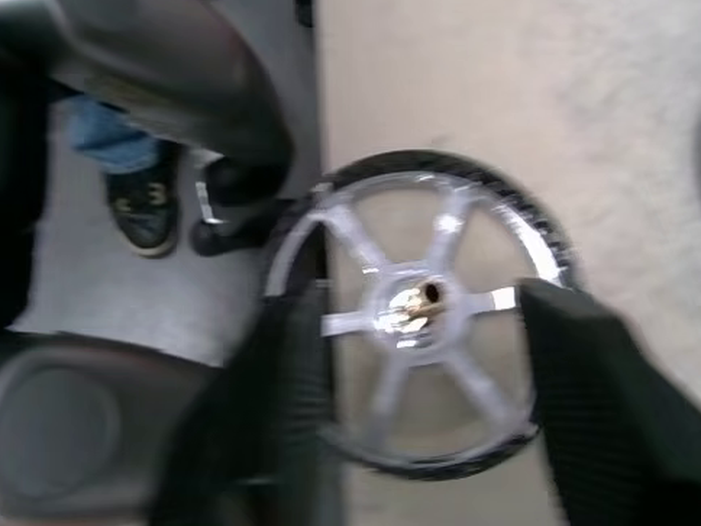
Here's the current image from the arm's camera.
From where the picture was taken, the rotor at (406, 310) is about 16.1 centimeters away.
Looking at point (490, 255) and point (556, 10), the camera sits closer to point (490, 255).
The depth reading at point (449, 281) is 16.3 centimeters.
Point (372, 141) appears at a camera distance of 17.5 centimeters.
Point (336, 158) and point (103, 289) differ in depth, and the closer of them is point (336, 158).
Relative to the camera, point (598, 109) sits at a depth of 18.5 centimeters.
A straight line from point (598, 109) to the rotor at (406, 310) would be 9.5 centimeters long.
